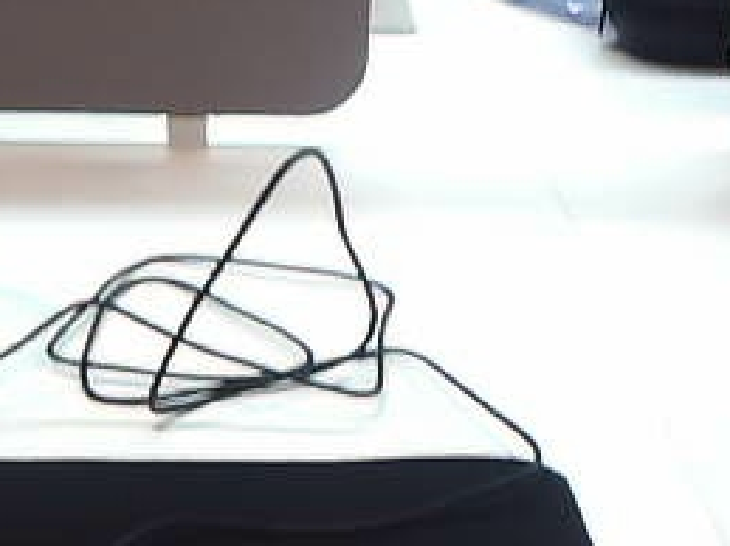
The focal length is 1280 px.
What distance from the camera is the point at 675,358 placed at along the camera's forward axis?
1.712 feet

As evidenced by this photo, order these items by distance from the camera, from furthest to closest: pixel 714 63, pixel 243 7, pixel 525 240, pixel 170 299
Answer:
pixel 714 63 → pixel 243 7 → pixel 525 240 → pixel 170 299

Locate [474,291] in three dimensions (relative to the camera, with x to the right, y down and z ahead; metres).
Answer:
(0.048, 0.008, 0.572)

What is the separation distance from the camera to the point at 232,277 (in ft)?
1.88

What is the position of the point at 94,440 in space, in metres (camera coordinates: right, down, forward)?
(-0.095, 0.059, 0.444)

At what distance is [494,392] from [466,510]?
3.44 inches

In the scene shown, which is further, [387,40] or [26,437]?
[387,40]

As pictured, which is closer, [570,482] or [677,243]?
[570,482]

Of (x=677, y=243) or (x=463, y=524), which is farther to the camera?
(x=677, y=243)

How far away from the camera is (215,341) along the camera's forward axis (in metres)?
0.52

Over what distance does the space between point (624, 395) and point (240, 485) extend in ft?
0.52

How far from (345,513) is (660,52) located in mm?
604

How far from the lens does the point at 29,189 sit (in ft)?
2.17

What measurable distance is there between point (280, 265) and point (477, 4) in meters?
0.55

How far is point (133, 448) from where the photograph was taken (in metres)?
0.44

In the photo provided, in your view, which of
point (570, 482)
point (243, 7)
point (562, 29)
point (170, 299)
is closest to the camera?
point (570, 482)

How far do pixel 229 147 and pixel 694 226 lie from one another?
258 mm

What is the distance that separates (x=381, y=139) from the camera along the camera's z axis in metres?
0.76

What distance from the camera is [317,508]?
408mm

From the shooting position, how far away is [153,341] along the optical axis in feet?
1.69

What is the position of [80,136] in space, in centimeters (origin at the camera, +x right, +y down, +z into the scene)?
(-16.8, -8.1, 74.7)

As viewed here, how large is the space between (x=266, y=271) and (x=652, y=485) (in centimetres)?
21.2

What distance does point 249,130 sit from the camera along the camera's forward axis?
763mm
